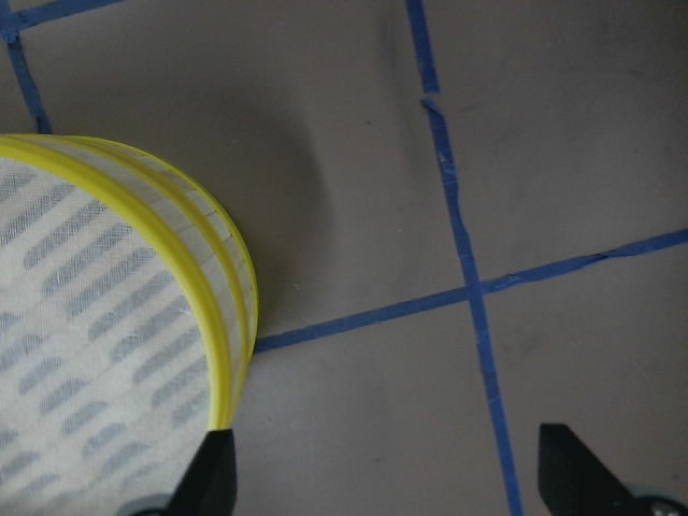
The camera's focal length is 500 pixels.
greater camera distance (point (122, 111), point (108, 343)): point (122, 111)
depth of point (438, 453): 366 millimeters
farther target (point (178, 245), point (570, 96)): point (570, 96)
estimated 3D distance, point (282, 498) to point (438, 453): 120 millimeters
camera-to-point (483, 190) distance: 326 millimeters
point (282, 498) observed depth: 369 millimeters
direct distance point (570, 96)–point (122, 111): 280 millimeters
